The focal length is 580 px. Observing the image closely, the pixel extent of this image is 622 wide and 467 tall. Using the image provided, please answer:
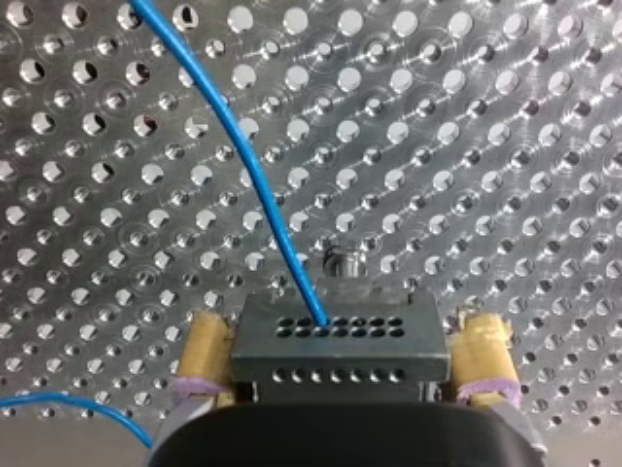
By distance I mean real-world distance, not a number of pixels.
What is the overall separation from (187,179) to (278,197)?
3.8cm

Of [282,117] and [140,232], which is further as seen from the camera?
[140,232]

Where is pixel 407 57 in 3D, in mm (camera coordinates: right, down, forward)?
(36, -66, 220)

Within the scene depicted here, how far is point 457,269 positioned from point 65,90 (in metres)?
0.177

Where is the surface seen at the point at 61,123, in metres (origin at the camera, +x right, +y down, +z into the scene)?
(-0.098, -0.043, 0.239)

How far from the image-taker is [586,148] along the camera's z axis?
232 mm

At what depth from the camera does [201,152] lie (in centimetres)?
24.1

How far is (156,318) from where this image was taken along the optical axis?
27.9 cm

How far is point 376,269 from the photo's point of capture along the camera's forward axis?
0.856ft

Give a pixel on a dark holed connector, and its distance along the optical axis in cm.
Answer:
[335, 357], 11.9 cm

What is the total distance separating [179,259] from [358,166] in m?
0.090

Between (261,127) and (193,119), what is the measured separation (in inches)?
1.05

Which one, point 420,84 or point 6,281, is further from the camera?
point 6,281

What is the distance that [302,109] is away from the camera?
9.10 inches

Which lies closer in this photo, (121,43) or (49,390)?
(121,43)

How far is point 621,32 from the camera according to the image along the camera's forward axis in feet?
0.697

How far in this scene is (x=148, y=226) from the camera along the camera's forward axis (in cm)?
25.7

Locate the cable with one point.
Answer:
(247, 162)

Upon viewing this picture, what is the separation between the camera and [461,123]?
0.756ft
